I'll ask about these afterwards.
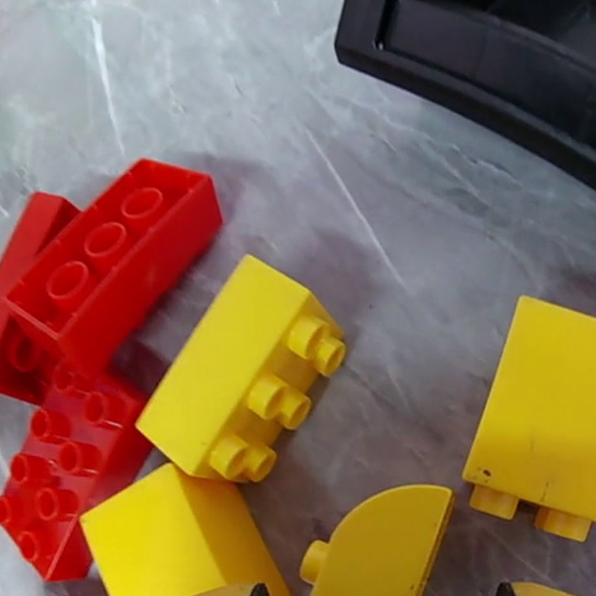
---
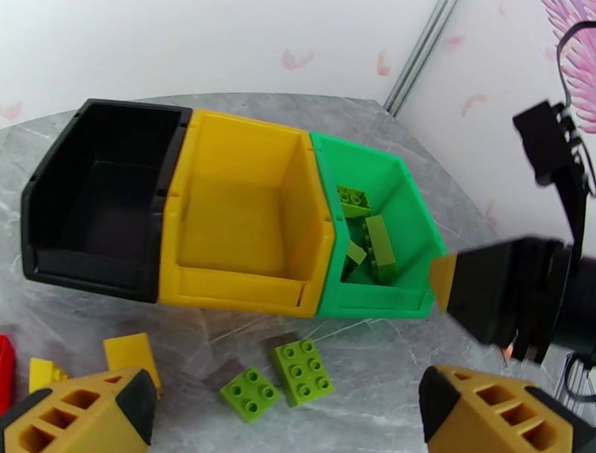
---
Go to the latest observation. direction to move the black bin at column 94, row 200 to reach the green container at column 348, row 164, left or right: right
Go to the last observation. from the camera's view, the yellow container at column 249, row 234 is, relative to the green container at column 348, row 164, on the left.
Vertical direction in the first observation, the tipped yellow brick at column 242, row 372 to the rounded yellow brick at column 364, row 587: down.
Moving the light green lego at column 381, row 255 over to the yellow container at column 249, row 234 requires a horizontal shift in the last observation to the left.
